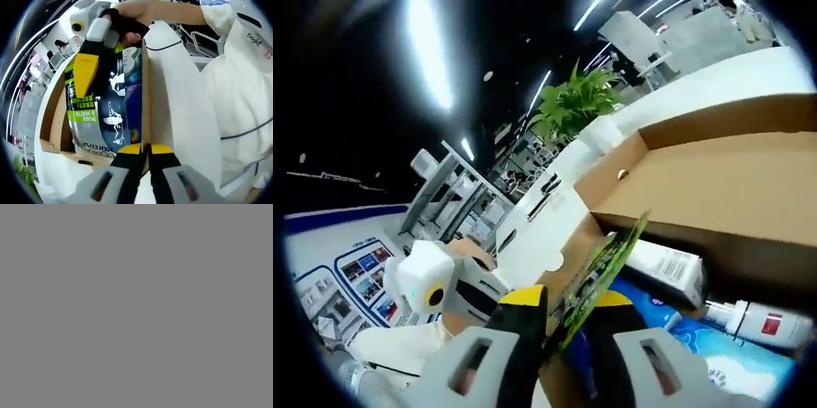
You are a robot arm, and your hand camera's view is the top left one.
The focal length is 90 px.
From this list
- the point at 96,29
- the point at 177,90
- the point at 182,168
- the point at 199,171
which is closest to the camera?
the point at 182,168

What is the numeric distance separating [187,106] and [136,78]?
0.12 meters

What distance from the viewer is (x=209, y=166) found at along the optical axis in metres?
0.10

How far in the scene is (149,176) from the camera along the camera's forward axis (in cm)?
13.2

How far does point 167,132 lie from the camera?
0.16 meters

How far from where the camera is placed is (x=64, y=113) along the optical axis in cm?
14.7

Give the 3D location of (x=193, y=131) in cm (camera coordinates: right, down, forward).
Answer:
(10.6, 5.6, 14.6)

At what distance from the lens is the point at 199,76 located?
0.636ft

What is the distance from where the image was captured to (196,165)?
11.5 cm

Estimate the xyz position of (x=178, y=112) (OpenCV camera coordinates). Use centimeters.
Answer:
(8.4, 2.0, 17.4)

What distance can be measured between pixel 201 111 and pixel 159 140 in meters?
0.10

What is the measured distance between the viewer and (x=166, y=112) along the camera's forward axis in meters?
0.18

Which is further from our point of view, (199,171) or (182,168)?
(199,171)

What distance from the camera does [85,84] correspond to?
8.7 cm

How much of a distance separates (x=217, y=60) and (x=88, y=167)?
470 millimetres

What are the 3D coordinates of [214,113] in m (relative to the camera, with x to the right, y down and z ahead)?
(0.162, 0.023, 0.145)

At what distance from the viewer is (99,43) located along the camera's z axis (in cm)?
8.3

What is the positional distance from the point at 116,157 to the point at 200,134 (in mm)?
152

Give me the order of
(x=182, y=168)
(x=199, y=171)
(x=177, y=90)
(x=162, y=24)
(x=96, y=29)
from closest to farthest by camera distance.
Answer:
(x=182, y=168) → (x=96, y=29) → (x=199, y=171) → (x=177, y=90) → (x=162, y=24)

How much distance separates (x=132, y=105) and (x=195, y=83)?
16.1 cm

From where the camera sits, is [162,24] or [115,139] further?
[162,24]

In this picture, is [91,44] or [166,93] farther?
[166,93]

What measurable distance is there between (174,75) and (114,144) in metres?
0.20
